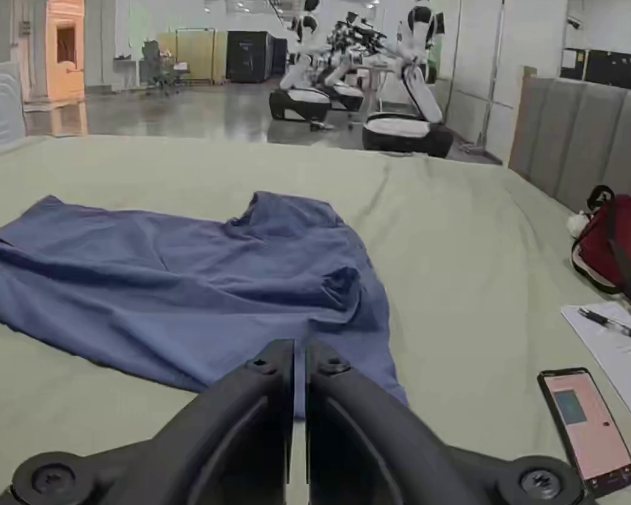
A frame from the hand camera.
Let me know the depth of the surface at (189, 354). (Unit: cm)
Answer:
30.9 cm
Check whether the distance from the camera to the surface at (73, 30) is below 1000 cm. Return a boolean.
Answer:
True
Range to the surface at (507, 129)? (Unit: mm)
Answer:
2656 mm
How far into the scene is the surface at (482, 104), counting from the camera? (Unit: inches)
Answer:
118.3 in
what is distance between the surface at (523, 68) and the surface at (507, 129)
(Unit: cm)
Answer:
204.7 cm
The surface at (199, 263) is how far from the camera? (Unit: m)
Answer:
0.448 m
